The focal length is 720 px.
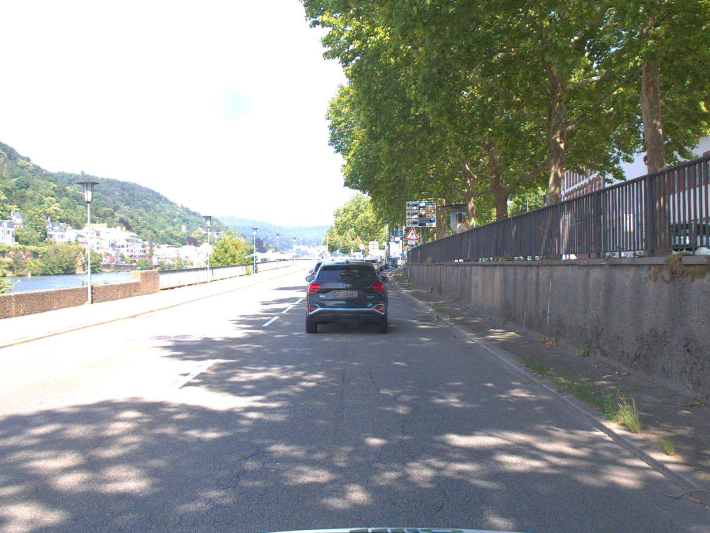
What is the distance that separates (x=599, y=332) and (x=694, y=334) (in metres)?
2.99

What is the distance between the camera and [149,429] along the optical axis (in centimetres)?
662

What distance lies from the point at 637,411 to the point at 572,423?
2.08ft

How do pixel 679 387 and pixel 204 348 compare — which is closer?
pixel 679 387

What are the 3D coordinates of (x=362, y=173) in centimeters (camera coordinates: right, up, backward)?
(51, 600, -4822)

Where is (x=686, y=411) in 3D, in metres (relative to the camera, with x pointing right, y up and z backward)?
(3.20, -1.33, -6.86)

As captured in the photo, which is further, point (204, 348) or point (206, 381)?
point (204, 348)

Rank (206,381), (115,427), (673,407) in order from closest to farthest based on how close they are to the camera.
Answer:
(115,427) → (673,407) → (206,381)

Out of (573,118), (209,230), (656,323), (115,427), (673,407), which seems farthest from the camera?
(209,230)

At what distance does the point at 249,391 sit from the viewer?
840cm

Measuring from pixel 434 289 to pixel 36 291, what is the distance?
16897 millimetres

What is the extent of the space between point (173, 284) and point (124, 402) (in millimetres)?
31954

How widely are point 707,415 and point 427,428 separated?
261 centimetres

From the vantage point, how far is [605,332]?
401 inches

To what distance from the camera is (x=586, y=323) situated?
36.0 feet

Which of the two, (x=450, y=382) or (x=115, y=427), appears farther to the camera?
(x=450, y=382)

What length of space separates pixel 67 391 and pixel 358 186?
3720cm

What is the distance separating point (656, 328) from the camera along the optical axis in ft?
27.9

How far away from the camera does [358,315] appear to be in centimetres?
1477

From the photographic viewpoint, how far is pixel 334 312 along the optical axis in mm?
14807

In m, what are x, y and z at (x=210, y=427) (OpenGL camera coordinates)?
(-1.33, -1.41, -6.65)

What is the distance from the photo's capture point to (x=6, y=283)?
20.9m

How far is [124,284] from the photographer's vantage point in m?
30.0
